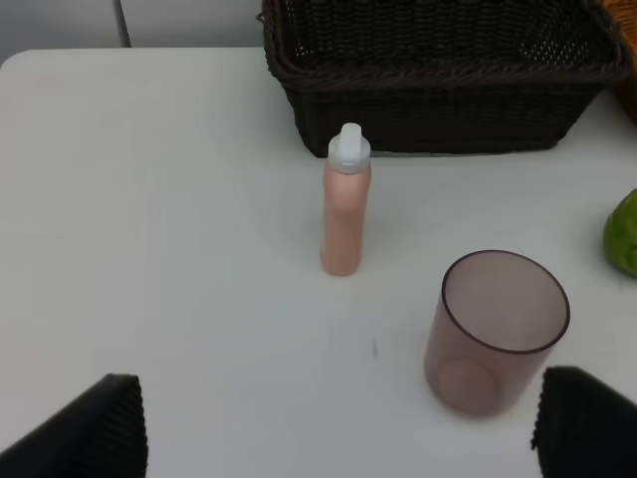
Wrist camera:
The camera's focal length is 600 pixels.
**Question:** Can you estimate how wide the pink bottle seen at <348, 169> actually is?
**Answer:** 2.9 cm

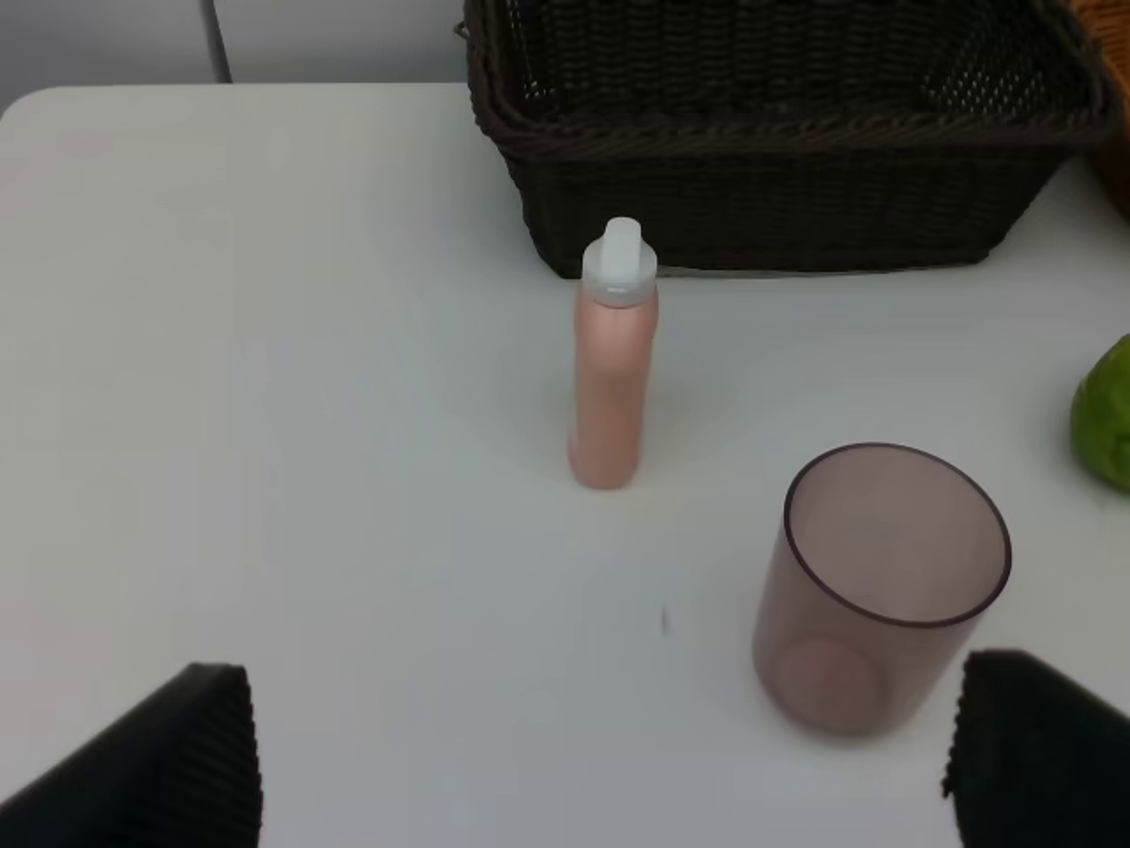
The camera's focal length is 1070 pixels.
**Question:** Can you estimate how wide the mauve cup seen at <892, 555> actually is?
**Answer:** 6.7 cm

